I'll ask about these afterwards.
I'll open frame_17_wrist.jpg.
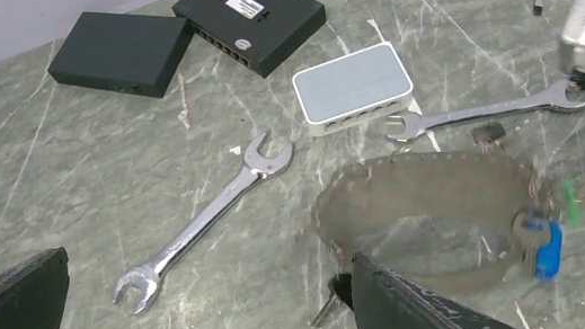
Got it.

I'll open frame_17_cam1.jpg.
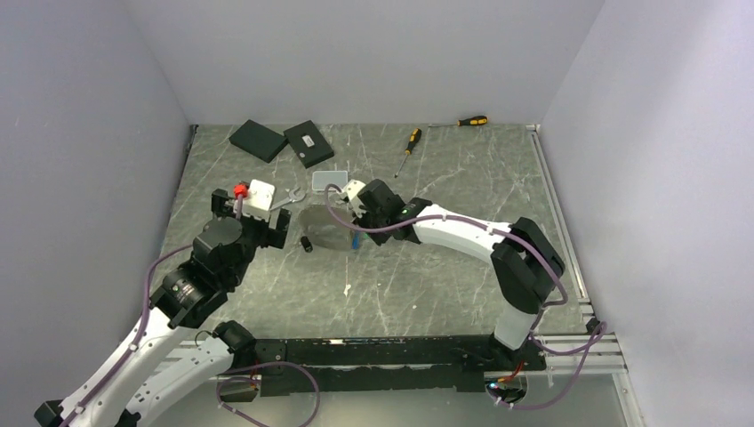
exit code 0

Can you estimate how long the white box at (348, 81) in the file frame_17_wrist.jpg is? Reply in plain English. It comes to about 4 in.
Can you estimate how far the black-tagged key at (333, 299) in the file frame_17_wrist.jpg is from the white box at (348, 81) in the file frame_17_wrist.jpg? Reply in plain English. Best guess: 8 in.
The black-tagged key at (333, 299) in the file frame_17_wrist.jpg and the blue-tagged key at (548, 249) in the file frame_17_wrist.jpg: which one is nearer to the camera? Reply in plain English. Looks like the blue-tagged key.
